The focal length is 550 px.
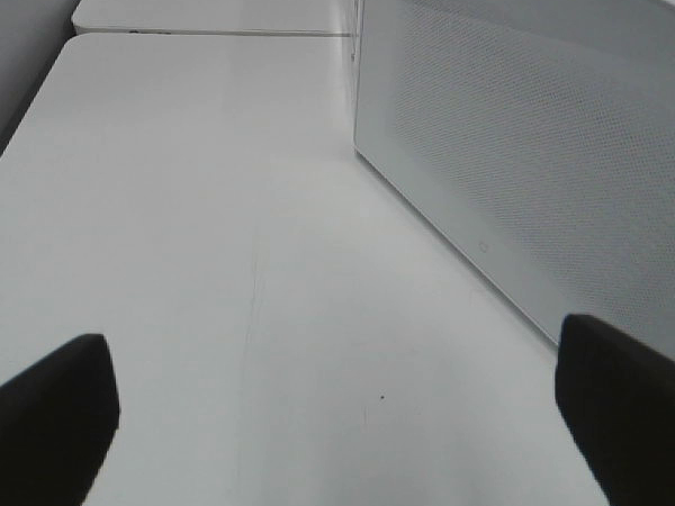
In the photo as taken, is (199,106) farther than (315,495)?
Yes

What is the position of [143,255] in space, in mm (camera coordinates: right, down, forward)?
(-145, 2, 416)

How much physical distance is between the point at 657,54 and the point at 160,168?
38.0 cm

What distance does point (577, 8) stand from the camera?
0.817ft

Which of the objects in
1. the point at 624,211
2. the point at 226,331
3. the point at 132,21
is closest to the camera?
the point at 624,211

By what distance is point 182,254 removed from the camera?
0.417 m

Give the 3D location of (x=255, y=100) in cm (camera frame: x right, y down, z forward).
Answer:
(-8.0, -14.9, 53.7)

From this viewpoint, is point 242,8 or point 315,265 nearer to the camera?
point 315,265

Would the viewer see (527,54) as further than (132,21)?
No

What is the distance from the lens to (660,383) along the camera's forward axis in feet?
0.293

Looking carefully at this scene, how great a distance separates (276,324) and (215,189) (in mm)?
144

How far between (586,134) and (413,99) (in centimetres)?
14.0

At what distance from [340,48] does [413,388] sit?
39.2cm

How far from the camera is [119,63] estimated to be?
58.4cm

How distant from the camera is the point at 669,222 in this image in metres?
0.254

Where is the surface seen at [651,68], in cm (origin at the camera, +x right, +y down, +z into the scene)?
(13.2, -7.8, 23.1)

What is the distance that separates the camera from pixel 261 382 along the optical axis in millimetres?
351

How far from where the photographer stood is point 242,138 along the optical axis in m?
0.502

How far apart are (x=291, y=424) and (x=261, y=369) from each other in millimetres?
41

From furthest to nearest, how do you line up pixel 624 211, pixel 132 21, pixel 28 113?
1. pixel 132 21
2. pixel 28 113
3. pixel 624 211

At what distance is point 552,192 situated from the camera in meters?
0.308

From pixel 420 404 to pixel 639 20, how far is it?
231mm

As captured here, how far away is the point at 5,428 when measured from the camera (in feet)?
0.281
